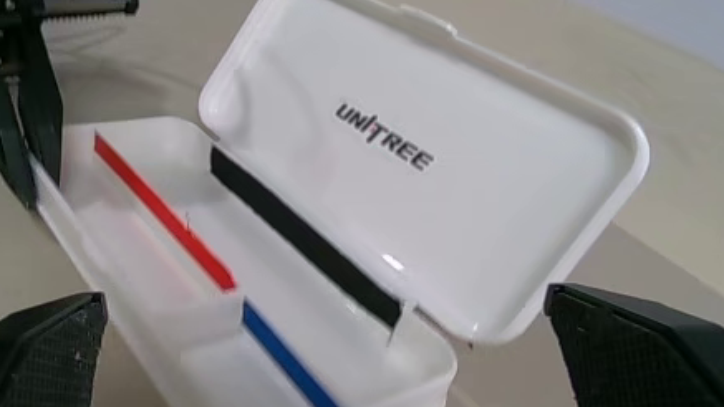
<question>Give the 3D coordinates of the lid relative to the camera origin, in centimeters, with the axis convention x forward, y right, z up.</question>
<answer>[24.0, 6.8, 2.9]</answer>
